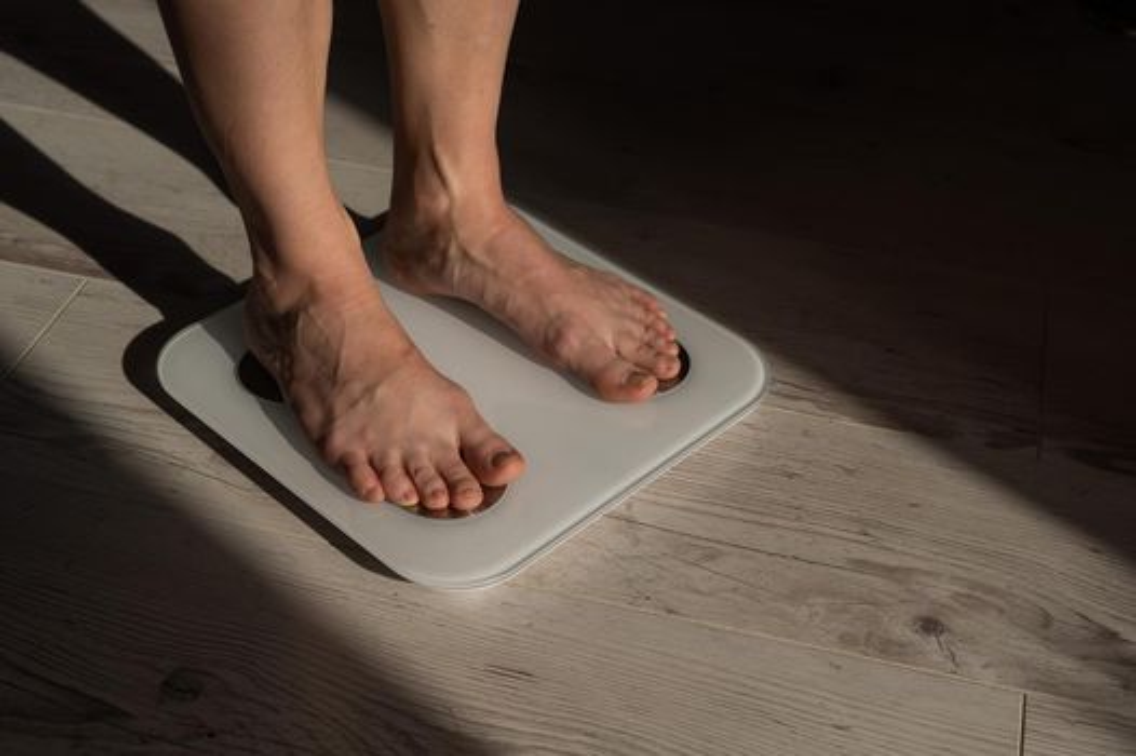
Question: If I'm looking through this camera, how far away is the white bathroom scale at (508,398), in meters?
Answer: 1.461

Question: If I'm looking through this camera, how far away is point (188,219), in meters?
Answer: 1.638

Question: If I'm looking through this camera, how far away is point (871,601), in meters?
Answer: 1.363

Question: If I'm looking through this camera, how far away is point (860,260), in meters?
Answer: 1.631

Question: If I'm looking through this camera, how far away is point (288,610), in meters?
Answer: 1.341

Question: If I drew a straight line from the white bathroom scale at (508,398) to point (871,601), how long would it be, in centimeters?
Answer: 26.7

